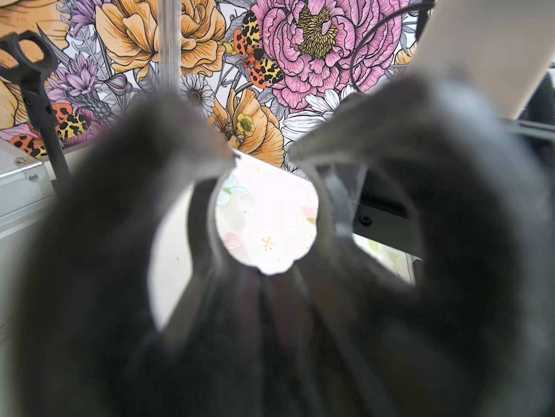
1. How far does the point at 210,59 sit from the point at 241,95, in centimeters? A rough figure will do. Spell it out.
Twelve centimetres.
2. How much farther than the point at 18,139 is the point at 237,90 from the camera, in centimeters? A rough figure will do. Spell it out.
Twenty-three centimetres.
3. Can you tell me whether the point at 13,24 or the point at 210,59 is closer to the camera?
The point at 13,24.
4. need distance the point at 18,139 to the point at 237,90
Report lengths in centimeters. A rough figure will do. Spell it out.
Forty-five centimetres.
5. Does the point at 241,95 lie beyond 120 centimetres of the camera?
No.
